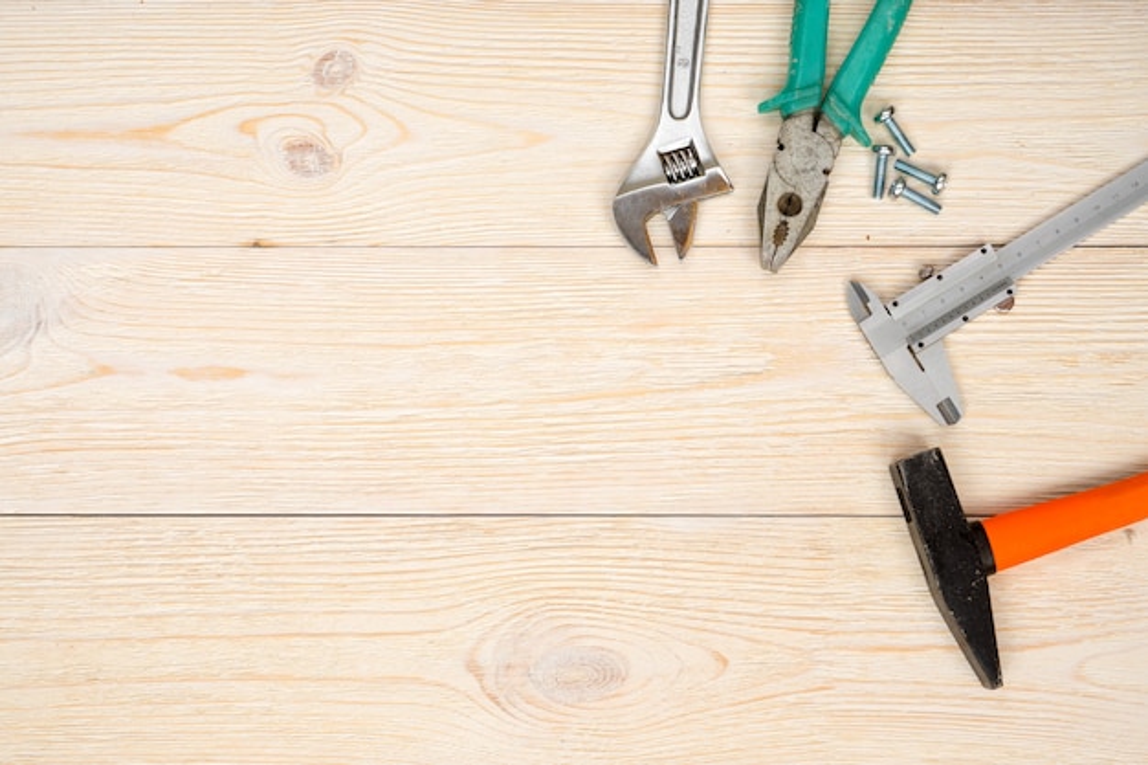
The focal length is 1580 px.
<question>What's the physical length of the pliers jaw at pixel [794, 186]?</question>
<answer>approximately 73 mm</answer>
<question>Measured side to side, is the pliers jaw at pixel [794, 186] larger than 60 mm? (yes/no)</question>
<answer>no</answer>
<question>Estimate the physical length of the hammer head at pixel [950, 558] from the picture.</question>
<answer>approximately 106 mm</answer>
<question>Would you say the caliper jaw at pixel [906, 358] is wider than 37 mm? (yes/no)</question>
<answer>no</answer>
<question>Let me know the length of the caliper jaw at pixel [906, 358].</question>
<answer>approximately 78 mm</answer>
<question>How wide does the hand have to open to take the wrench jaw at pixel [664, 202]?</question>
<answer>approximately 54 mm</answer>
